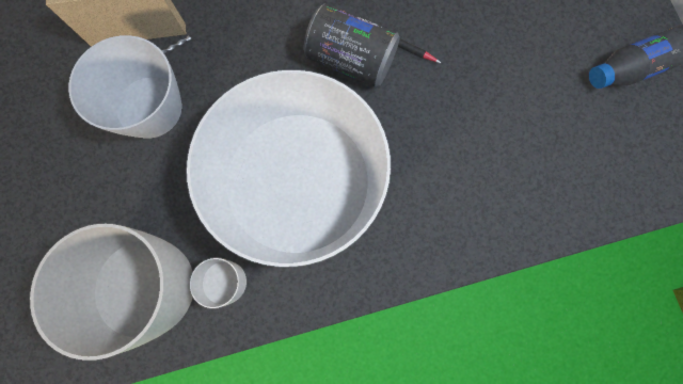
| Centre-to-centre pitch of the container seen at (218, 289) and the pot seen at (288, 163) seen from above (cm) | 16 cm |
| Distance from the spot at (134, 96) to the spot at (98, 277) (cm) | 25 cm |
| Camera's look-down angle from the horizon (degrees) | 78 deg |
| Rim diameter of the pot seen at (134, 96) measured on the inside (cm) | 12 cm |
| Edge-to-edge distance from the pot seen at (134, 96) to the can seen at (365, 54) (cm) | 17 cm |
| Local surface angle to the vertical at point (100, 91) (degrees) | 14 deg |
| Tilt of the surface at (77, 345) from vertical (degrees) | 1 deg |
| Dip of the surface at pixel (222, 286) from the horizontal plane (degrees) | 0 deg |
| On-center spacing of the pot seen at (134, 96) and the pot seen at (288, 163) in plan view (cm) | 23 cm |
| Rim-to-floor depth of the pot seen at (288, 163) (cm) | 9 cm |
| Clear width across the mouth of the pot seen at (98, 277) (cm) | 13 cm |
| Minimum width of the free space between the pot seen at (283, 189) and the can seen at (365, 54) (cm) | 5 cm |
